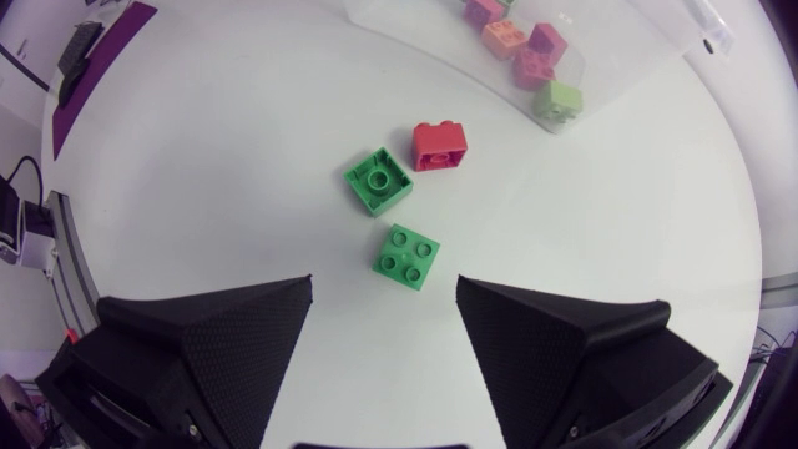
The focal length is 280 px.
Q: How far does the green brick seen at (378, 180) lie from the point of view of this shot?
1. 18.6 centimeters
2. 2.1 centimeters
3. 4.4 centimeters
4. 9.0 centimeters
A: 1
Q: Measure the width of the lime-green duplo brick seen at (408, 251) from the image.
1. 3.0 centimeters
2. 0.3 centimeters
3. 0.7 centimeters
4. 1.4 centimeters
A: 1
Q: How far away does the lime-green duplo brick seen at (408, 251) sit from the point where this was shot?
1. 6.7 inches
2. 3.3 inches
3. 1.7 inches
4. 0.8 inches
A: 1
